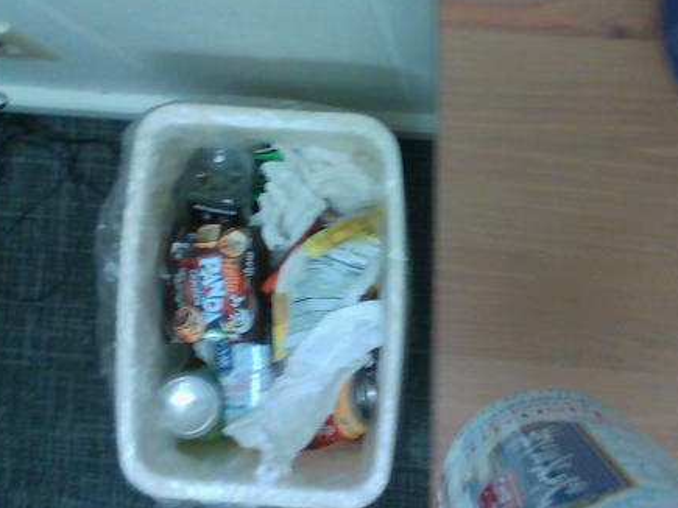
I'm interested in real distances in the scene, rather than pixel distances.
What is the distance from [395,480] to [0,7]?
649 millimetres

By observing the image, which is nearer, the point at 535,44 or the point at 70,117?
the point at 535,44

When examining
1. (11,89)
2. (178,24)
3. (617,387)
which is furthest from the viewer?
(11,89)

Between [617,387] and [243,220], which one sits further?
[243,220]

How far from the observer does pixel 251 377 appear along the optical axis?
792 mm

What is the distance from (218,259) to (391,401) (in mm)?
180

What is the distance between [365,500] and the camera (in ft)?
2.477

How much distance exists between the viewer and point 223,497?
74.1 cm

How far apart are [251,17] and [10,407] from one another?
0.664m

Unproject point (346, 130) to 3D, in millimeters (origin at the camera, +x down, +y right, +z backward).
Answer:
(-97, 6, -736)

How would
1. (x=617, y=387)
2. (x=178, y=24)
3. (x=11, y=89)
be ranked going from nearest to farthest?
(x=617, y=387), (x=178, y=24), (x=11, y=89)

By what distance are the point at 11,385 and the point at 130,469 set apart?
456 millimetres

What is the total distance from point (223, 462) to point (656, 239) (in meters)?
0.477

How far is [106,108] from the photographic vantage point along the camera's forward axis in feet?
3.371

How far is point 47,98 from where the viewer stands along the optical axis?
40.19 inches

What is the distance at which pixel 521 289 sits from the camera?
1.277 feet

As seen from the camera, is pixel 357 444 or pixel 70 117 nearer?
pixel 357 444

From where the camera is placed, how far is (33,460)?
1131 mm

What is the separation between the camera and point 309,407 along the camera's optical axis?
78.6 centimetres

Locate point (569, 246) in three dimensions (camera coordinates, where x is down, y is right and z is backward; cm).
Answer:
(-0.3, 9.6, -38.8)

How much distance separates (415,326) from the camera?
3.350 ft

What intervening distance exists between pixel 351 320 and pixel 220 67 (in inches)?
9.62

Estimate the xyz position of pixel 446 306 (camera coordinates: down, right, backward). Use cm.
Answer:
(2.2, 4.4, -39.1)
